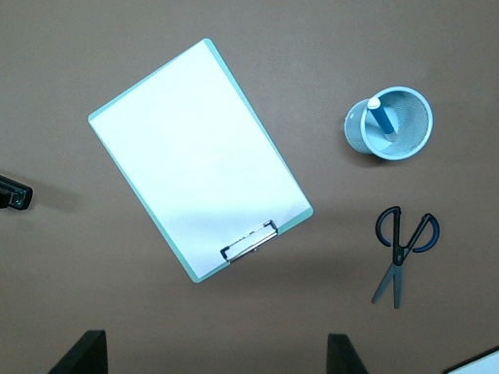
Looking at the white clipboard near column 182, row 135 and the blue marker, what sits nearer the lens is the blue marker.
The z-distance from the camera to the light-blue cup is 52.0 centimetres.
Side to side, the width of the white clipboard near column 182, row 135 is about 22.2 centimetres.
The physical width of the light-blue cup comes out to 11.3 centimetres.
